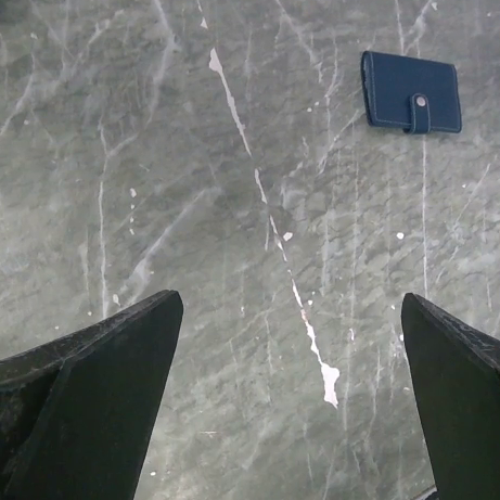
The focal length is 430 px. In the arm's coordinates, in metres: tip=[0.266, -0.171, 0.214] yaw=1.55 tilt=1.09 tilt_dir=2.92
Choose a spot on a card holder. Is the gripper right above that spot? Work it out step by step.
Card holder: pixel (411, 93)
Spot straight below the gripper: (221, 319)
Gap right in the picture ≈ 0.171 m
Gap up in the picture ≈ 0.221 m
Picture right, in the arm's axes = (cos(yaw), sin(yaw)) = (cos(1.55), sin(1.55)) = (0.021, 1.000)
Picture up, in the arm's axes = (-sin(yaw), cos(yaw)) = (-1.000, 0.021)
Move = gap right · picture right + gap up · picture up = 0.171 · (0.021, 1.000) + 0.221 · (-1.000, 0.021) = (-0.217, 0.176) m
Goal = tip + move = (0.266, -0.171) + (-0.217, 0.176) = (0.049, 0.005) m
Length of the move = √((-0.217)² + 0.176²) = 0.279 m
Lined up (within 0.02 m)? 0.279 ≥ 0.02, so no
